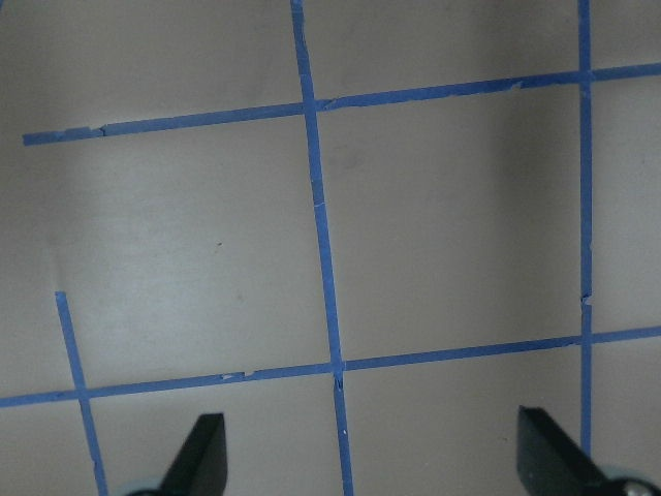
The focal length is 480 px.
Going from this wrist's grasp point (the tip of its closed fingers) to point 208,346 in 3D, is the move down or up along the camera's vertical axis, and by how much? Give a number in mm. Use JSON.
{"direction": "down", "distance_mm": 36}

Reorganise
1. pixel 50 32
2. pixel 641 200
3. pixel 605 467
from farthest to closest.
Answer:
pixel 605 467 → pixel 641 200 → pixel 50 32

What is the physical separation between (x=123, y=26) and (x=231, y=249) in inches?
8.19

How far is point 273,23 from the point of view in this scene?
0.402 metres

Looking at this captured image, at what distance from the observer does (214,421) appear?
0.455 ft

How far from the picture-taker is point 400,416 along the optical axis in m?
0.471

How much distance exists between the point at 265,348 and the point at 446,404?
0.184 metres

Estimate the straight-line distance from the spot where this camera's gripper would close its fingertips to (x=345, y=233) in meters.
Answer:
0.285

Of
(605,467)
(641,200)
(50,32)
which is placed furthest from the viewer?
(605,467)

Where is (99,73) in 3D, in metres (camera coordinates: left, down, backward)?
(0.198, -0.148, -0.407)

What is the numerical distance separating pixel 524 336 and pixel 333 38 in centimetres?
32.2

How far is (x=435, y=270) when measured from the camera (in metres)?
0.444

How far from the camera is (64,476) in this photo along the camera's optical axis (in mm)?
478

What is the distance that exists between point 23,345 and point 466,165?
0.443 metres

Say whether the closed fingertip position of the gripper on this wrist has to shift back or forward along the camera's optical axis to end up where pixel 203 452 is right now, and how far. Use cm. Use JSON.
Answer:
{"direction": "back", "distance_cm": 3.8}

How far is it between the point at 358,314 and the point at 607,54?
0.314m

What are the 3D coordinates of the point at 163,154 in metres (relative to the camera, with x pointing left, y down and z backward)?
(0.148, -0.082, -0.421)

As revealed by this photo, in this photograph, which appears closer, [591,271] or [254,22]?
[254,22]

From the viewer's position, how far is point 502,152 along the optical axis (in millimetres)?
424

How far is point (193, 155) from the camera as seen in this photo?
1.383 feet

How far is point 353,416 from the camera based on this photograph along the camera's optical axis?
0.471 meters

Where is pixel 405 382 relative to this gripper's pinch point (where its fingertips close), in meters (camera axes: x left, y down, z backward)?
(-0.058, 0.073, -0.304)

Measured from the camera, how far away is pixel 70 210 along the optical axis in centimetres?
42.9

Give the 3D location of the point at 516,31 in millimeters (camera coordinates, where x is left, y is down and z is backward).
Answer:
(-155, -183, -405)

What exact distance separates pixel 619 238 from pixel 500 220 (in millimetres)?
112

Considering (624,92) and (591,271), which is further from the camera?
(591,271)
